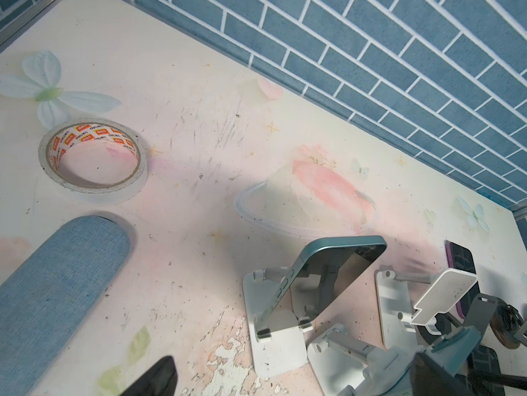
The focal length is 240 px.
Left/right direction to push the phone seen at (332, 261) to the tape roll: left.
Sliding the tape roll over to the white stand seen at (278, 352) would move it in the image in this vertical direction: down.
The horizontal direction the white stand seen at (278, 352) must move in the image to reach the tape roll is left.
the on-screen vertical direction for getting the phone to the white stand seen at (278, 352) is down
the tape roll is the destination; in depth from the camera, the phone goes farther
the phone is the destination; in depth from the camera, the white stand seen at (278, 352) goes closer
